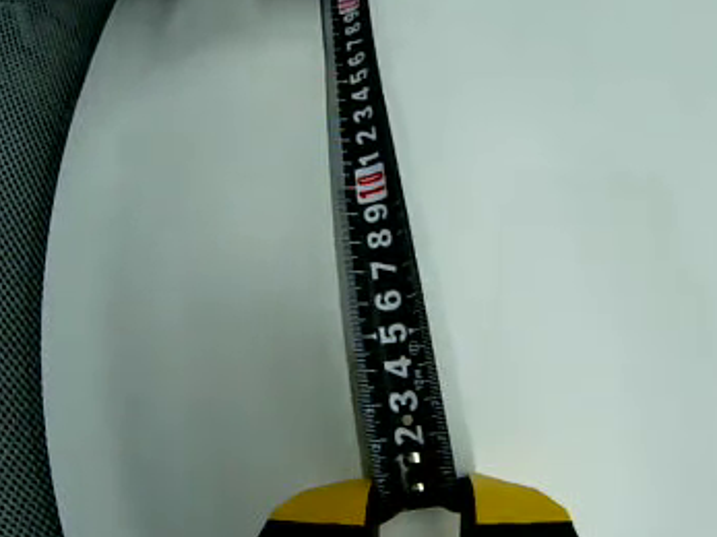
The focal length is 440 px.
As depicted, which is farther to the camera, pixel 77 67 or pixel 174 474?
pixel 77 67

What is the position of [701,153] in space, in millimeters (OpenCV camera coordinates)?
(141, -48, 136)

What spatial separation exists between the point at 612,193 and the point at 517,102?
0.167ft

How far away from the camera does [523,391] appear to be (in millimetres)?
126

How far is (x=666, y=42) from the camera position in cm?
15.3

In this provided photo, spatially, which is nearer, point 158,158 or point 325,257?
point 325,257

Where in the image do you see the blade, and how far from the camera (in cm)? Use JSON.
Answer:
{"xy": [377, 255], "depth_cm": 12.5}

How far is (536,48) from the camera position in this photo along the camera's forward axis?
0.159 m

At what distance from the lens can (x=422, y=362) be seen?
0.375 feet

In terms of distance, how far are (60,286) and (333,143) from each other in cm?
13.3

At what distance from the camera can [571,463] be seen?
0.117 metres

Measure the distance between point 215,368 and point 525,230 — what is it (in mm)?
115

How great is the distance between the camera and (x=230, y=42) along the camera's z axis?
182mm

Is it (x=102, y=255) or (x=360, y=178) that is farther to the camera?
(x=102, y=255)

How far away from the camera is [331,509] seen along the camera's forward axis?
88mm

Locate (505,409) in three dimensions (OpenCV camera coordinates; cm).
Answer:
(4.4, 4.4, 12.5)

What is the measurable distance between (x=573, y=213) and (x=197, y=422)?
149 mm

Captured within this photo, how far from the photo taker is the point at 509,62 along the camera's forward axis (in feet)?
0.518
